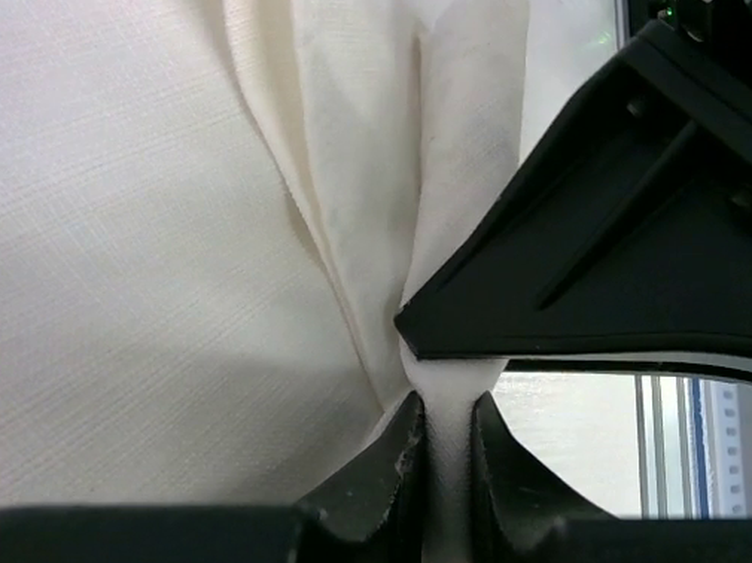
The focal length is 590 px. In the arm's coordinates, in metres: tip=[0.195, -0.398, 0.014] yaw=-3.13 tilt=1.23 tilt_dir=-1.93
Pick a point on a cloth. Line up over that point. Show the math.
Cloth: pixel (222, 164)
Spot straight below the gripper: (413, 406)
Offset right in the image: about -0.057 m
Offset up in the image: about 0.049 m
Image right, in the arm's axes = (cos(yaw), sin(yaw)) = (cos(-3.13), sin(-3.13)) = (-1.000, -0.012)
Image up, in the arm's axes = (-sin(yaw), cos(yaw)) = (0.012, -1.000)
Move = offset right * image right + offset up * image up = -0.057 * (-1.000, -0.012) + 0.049 * (0.012, -1.000) = (0.058, -0.048) m
Target = tip + move = (0.195, -0.398) + (0.058, -0.048) = (0.253, -0.446) m
Length of the move = sqrt(0.058^2 + (-0.048)^2) = 0.075 m
Already lined up (within 0.02 m)? 0.075 >= 0.02, so no
